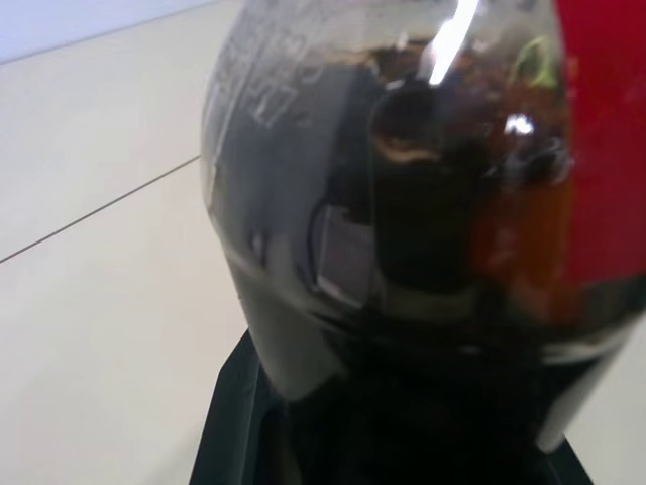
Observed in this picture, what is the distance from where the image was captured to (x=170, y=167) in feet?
0.920

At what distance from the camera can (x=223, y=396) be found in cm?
6.9

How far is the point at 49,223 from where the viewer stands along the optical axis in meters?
0.244

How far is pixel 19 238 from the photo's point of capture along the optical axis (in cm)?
23.4

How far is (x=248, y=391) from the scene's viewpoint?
0.226 feet

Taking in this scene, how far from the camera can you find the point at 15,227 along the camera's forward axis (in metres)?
0.242

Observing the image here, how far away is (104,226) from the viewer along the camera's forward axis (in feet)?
0.791

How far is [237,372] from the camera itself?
7.3 centimetres
